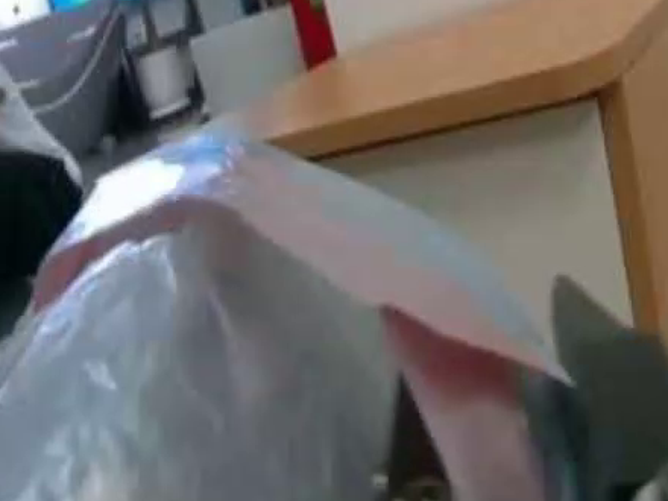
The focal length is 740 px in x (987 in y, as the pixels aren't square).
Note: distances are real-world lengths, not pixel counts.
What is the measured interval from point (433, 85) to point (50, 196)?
6.170 feet

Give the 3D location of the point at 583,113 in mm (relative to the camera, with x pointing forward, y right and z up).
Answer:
(339, 119, 49)

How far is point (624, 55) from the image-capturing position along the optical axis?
33.4 centimetres

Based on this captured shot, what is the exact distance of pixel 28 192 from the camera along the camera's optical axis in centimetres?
202.7

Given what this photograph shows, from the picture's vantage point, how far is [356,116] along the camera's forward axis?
15.85 inches

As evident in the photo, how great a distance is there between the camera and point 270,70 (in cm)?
119.6

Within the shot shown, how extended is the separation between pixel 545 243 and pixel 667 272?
0.217 ft

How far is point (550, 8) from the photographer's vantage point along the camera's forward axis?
1.773ft

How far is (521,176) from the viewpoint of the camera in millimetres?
372

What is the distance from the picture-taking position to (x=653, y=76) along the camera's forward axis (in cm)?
36.7

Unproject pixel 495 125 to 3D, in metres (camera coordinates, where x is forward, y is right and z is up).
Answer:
(0.366, 0.082, 0.047)

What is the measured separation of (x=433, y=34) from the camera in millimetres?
710

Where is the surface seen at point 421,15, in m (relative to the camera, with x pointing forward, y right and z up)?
(0.757, 0.091, 0.180)

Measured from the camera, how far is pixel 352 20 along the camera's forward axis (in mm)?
808
